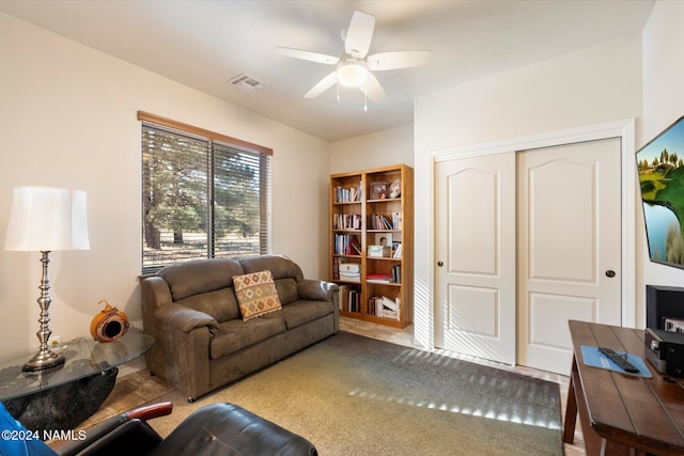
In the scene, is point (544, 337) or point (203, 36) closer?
point (203, 36)

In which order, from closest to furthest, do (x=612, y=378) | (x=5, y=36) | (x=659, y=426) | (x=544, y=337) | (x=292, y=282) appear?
1. (x=659, y=426)
2. (x=612, y=378)
3. (x=5, y=36)
4. (x=544, y=337)
5. (x=292, y=282)

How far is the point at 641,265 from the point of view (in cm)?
214

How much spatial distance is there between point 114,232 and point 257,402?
1.82 meters

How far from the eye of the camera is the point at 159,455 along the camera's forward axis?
1134 mm

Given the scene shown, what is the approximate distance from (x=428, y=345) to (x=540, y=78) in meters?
2.74

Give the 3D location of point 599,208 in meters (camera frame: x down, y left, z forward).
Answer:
(-0.16, -2.08, 2.36)

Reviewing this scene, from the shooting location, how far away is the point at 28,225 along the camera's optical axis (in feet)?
5.38

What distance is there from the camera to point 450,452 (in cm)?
161

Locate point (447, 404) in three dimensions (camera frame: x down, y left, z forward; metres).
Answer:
(1.25, -0.75, 2.06)

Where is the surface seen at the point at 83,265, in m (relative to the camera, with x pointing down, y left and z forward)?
(0.29, 2.03, 2.29)

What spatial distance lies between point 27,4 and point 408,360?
3.90 m

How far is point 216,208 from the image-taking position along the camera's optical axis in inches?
128

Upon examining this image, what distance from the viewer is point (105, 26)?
81.6 inches

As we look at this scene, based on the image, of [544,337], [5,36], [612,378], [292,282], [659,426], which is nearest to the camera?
[659,426]

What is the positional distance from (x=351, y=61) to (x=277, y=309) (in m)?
2.34

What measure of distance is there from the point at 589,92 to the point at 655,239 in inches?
59.5

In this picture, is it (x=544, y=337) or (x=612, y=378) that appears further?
(x=544, y=337)

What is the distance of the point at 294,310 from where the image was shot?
3.00m

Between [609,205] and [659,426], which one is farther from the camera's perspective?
[609,205]

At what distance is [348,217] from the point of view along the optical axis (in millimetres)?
4312

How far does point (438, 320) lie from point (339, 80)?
2.51 metres

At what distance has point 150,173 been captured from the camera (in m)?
2.71
